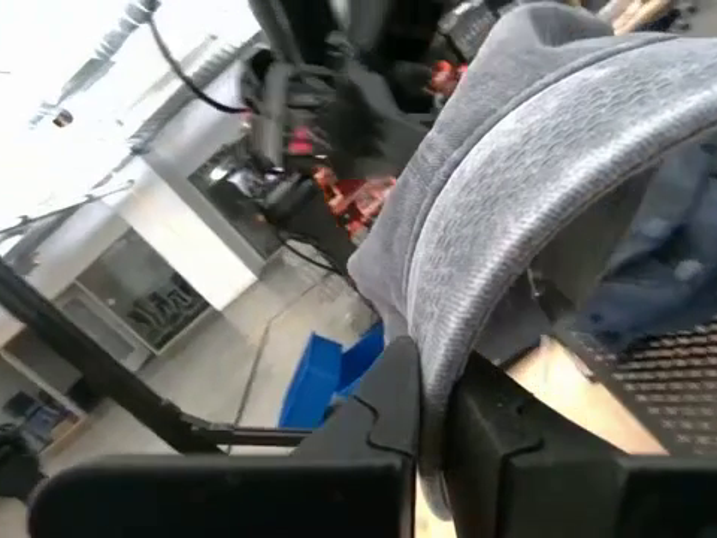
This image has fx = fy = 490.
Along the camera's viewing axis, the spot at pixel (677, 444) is 31 centimetres out.
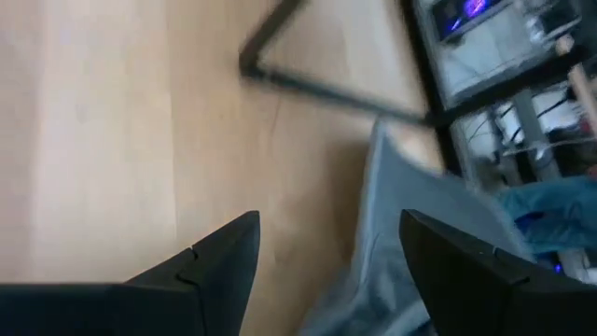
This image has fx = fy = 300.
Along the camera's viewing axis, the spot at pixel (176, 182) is 13 centimetres out.
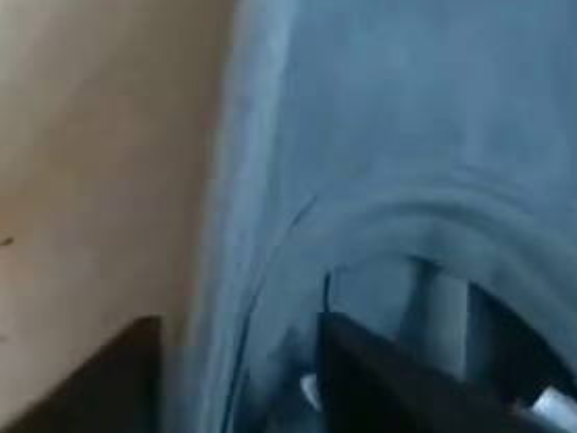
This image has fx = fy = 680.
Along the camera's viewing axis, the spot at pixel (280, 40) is 13 centimetres out.
